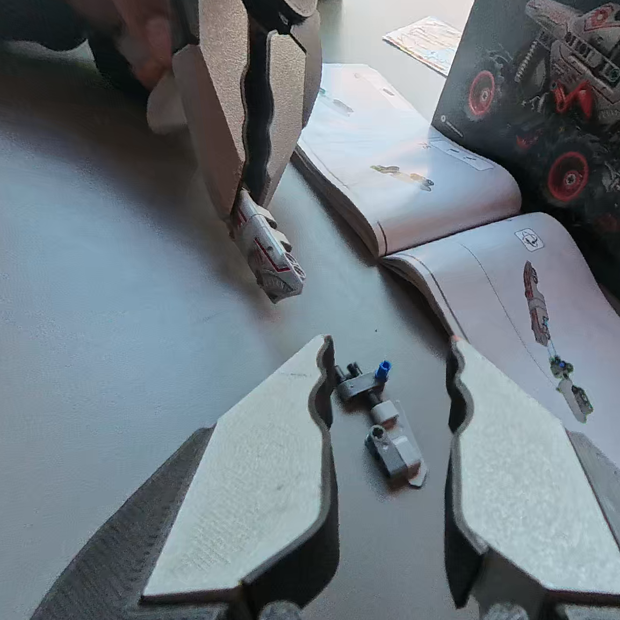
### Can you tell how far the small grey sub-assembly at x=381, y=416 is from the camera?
From the lens, the small grey sub-assembly at x=381, y=416 is about 0.178 meters away.

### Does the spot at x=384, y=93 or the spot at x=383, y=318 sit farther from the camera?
For the spot at x=384, y=93 versus the spot at x=383, y=318, the deeper object is the spot at x=384, y=93.

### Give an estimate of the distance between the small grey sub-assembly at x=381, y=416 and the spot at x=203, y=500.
The actual distance between the small grey sub-assembly at x=381, y=416 and the spot at x=203, y=500 is close to 0.114 meters.

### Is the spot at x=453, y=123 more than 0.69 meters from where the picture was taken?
No.

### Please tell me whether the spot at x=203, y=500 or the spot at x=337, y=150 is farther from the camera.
Of the spot at x=203, y=500 and the spot at x=337, y=150, the more distant from the viewpoint is the spot at x=337, y=150.

